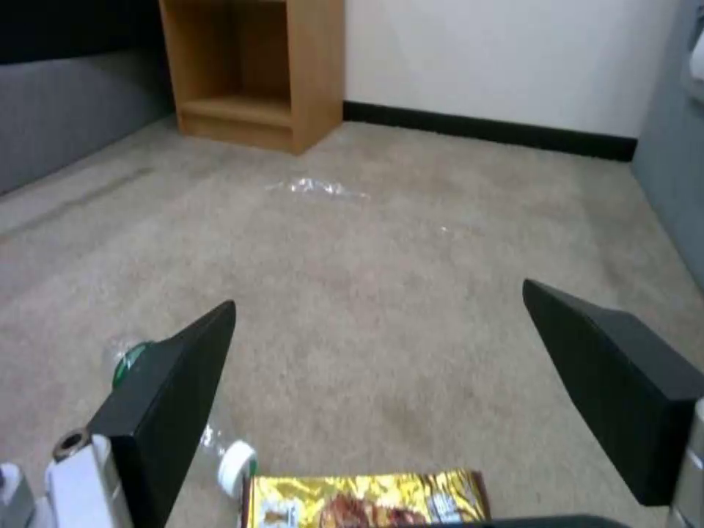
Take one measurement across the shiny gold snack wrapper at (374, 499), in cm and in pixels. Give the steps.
Physical size ≈ 19.8 cm
Edges: (245, 504), (485, 496)
Apparent size = √((485 − 245)² + (504 − 496)²) = 240 px
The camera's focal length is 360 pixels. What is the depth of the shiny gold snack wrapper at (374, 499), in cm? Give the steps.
Distance from the camera = focal length × physical size / apparent size = 360 × 19.8 / 240 = 29.7 cm
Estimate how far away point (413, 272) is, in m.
0.56
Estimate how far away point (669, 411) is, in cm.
7.2
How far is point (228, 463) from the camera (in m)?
0.30
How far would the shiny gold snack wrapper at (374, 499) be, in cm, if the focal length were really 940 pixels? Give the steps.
Distance from the camera = focal length × physical size / apparent size = 940 × 19.8 / 240 = 77.5 cm
